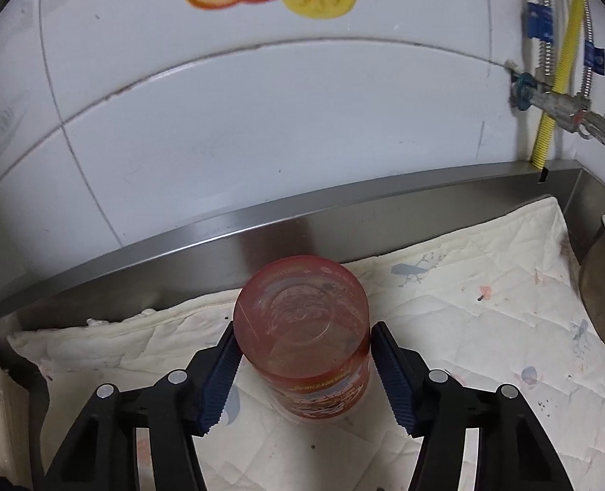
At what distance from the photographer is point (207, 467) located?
0.453ft

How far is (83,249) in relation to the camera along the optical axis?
15.5 centimetres

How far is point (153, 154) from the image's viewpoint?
5.35 inches

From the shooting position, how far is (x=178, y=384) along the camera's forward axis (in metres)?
0.067

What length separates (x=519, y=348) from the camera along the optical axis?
0.173 metres

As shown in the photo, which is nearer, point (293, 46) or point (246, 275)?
point (293, 46)

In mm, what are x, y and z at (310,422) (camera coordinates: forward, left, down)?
(164, -5, 132)

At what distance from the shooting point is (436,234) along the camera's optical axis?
21.5 centimetres

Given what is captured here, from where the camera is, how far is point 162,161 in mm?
141

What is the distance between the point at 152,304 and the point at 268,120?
159 mm

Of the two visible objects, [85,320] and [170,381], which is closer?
[170,381]

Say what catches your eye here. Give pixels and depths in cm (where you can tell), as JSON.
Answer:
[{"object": "yellow hose", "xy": [568, 51]}, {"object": "red paper cup", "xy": [306, 337], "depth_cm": 9.2}, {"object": "white tiled wall", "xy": [263, 120], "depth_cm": 14.5}, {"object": "steel backsplash", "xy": [348, 223], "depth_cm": 18.3}]

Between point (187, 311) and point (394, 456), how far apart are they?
190 mm

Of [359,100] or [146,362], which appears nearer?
[359,100]

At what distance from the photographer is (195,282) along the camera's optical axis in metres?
0.178

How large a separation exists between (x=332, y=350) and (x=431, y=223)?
165mm

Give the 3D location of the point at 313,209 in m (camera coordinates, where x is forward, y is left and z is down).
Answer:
(0.173, -0.008, -0.024)

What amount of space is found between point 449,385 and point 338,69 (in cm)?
16.9
